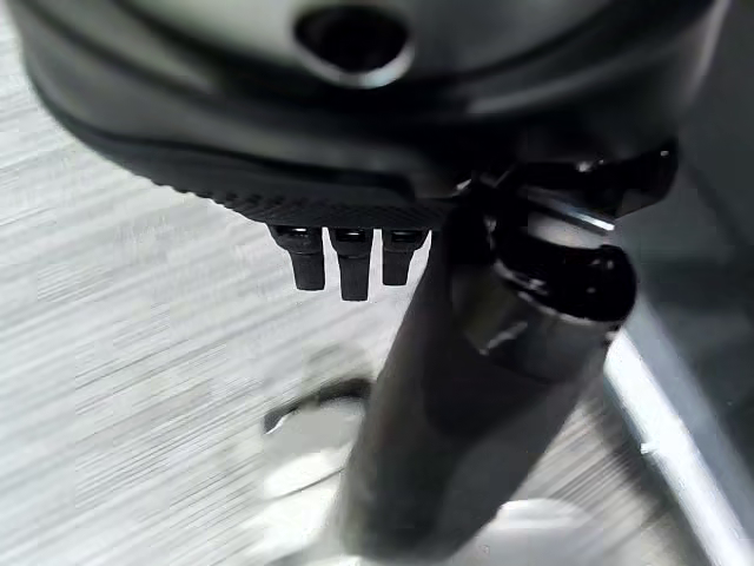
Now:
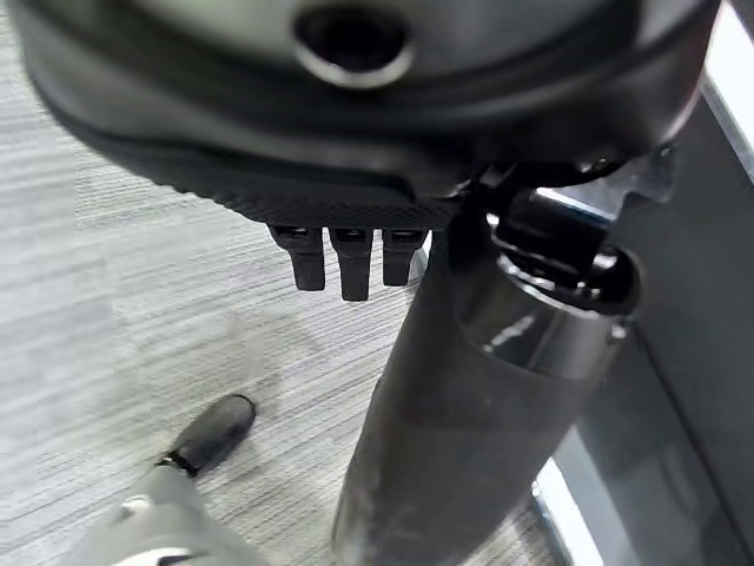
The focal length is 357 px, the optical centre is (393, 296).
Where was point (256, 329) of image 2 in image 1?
hidden
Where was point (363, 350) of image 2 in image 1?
hidden
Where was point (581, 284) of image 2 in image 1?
on the gripper
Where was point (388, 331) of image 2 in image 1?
hidden
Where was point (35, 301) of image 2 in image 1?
[97, 182]
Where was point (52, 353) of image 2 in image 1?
[117, 222]
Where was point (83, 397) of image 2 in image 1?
[147, 256]
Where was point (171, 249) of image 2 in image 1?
hidden
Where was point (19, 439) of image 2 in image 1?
[99, 290]
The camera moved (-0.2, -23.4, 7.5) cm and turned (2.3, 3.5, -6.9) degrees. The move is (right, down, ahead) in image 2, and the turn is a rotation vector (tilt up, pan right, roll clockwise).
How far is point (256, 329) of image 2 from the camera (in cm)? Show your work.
Match in image 1: hidden, so can't triangulate
Depth by eye: about 58.6 cm
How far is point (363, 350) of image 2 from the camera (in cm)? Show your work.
Match in image 1: hidden, so can't triangulate
Depth by eye: about 63.7 cm
